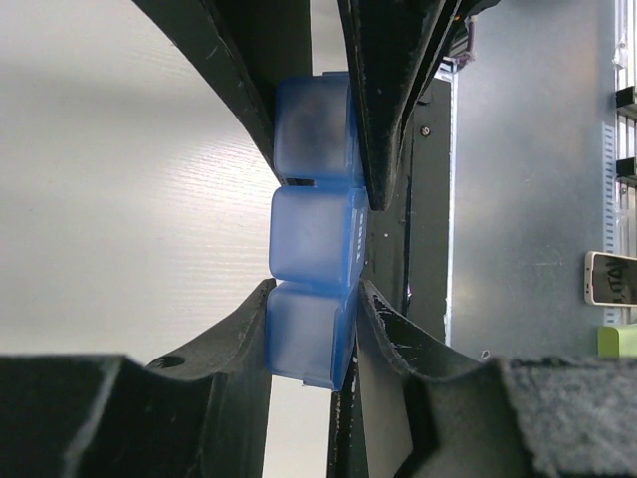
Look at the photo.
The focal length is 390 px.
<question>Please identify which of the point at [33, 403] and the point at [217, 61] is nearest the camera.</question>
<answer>the point at [33, 403]</answer>
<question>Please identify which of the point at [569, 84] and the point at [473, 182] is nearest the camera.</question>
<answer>the point at [473, 182]</answer>
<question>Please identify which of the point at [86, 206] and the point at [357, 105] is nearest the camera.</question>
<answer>the point at [357, 105]</answer>
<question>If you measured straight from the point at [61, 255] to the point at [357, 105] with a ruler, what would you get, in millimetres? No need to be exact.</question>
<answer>approximately 270 mm</answer>
